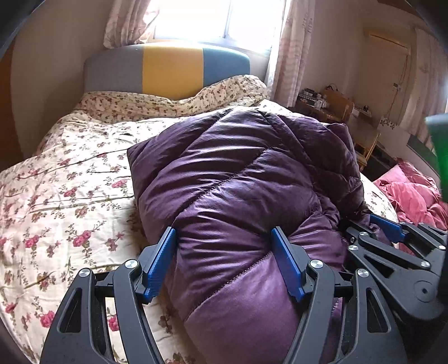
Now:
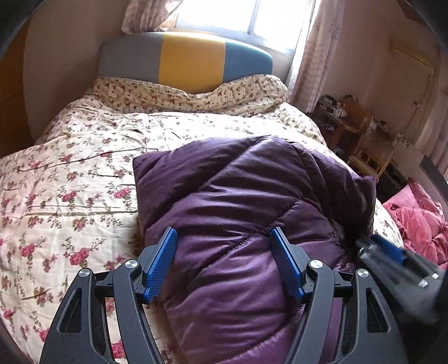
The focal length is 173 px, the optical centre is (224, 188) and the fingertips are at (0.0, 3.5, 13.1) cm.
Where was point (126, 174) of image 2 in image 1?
[122, 169]
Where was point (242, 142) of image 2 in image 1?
[213, 116]
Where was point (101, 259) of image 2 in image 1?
[102, 237]
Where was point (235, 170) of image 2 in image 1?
[207, 136]
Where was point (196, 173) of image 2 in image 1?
[176, 145]
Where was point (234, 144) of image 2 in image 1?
[206, 118]
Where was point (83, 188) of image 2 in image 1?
[83, 184]
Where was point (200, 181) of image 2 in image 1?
[181, 149]
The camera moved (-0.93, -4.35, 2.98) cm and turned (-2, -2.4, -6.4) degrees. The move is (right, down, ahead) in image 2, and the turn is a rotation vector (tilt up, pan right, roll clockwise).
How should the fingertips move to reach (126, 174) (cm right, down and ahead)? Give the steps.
Same point in image 1: (122, 169)
Lens distortion: too large to triangulate
Depth by eye: about 26.4 cm
Right of the camera: about -16.7 cm
Down from the camera: about -2.3 cm
Offset = (right, down, depth) - fingertips = (-16.7, -2.3, 26.4) - (0.0, 3.5, 13.1) = (-16.7, -5.8, 13.3) cm
Between the fingers? no
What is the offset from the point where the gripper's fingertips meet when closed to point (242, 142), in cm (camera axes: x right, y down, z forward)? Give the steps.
Same point in image 1: (213, 116)
Lens distortion: too large to triangulate
Depth by eye: about 15.0 cm
Right of the camera = (x - centre x) * depth / focal length = (242 - 224) * 15.0 / 173 = 1.6 cm
Down from the camera = (y - centre y) * depth / focal length = (142 - 188) * 15.0 / 173 = -4.0 cm
Offset = (right, down, depth) - fingertips = (1.6, -4.0, 15.0) - (0.0, 3.5, 13.1) = (1.6, -7.5, 1.9) cm
Between the fingers? no
